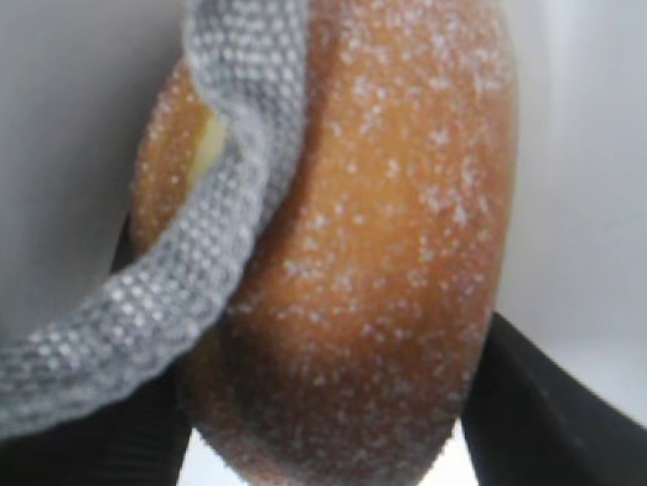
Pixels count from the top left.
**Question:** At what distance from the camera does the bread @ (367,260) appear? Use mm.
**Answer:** 80 mm

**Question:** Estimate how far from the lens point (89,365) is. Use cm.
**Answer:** 7.2 cm

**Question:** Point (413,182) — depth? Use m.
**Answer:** 0.079 m

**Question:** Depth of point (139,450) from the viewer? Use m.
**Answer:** 0.092 m

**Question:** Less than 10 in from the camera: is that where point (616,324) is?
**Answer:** yes

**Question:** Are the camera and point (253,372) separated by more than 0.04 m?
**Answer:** yes

